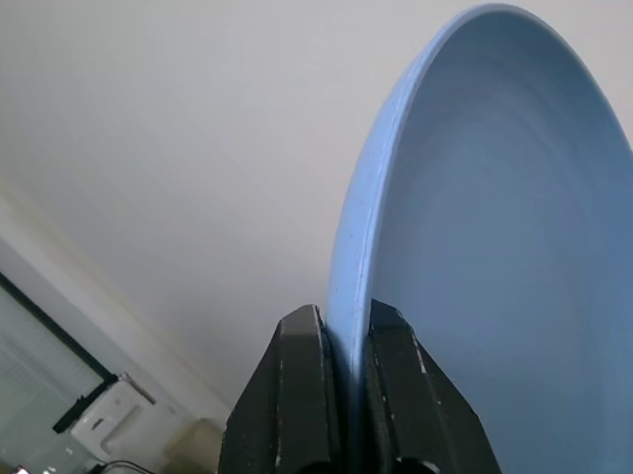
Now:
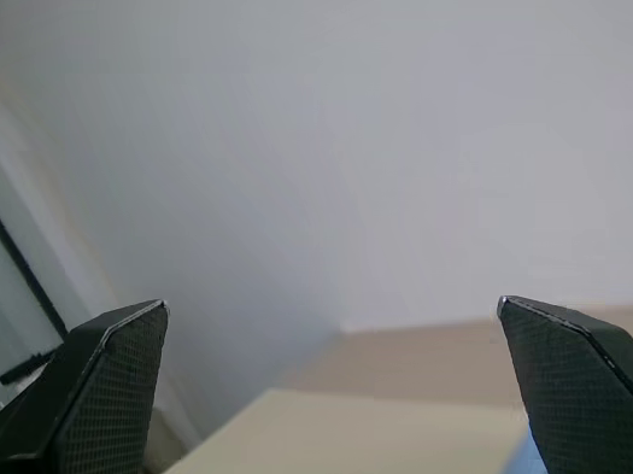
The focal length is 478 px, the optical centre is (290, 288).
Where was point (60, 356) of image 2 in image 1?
on the gripper
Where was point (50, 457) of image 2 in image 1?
on the gripper
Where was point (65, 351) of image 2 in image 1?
on the gripper
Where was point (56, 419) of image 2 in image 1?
on the gripper
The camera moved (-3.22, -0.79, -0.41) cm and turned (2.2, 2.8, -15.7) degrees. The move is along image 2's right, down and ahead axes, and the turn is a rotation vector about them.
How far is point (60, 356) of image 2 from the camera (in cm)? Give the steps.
In image 1: it moves with the camera, so can't triangulate
Depth by eye ≈ 7.1 cm
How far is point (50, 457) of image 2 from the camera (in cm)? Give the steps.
In image 1: it moves with the camera, so can't triangulate
Depth by eye ≈ 5.7 cm
